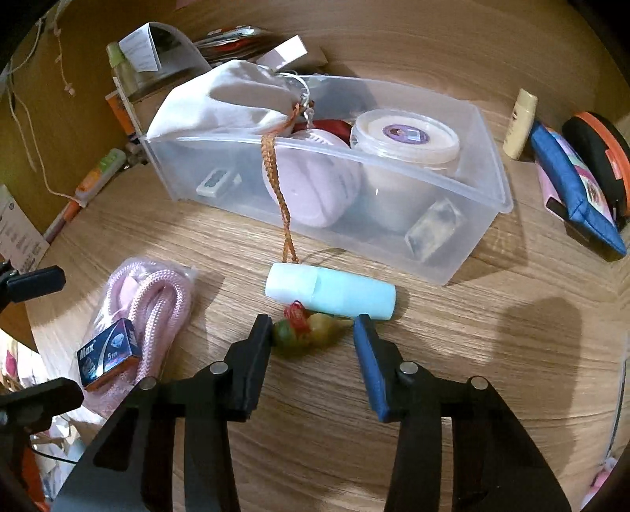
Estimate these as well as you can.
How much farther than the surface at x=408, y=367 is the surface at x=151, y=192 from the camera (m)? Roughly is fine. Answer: 0.16 meters
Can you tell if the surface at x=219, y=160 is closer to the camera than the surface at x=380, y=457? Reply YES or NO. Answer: NO
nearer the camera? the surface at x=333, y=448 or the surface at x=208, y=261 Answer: The surface at x=333, y=448
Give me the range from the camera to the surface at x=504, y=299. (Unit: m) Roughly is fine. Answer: 0.12 meters
